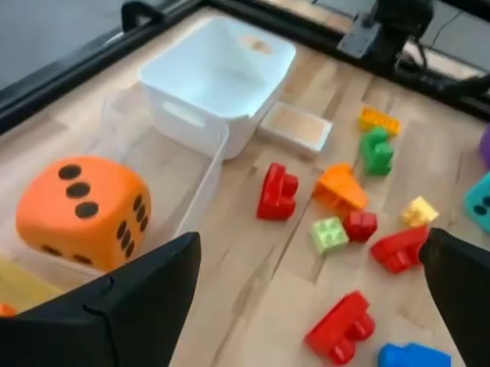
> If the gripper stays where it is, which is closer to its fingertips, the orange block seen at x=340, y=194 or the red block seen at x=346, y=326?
The red block
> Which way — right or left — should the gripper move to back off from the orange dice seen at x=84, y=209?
Right
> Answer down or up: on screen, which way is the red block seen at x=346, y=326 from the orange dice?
Down
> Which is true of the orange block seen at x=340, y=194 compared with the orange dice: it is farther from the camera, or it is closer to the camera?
Farther
